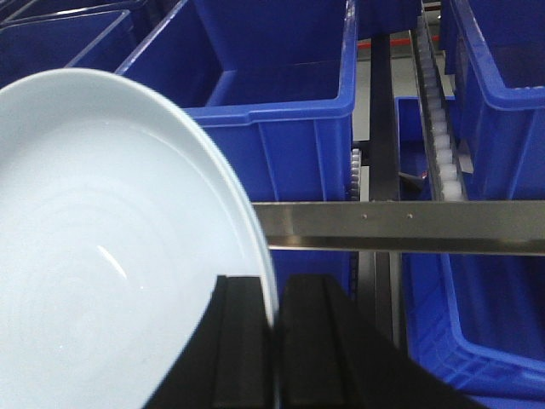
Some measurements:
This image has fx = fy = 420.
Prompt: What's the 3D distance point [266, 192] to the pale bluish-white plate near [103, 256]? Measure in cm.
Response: 41.7

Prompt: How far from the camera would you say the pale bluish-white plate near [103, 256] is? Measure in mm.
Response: 166

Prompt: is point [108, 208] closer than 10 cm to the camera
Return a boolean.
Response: False

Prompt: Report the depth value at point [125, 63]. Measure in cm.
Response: 63.7

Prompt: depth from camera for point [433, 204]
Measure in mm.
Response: 524

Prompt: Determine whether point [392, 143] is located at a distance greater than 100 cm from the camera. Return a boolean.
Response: False

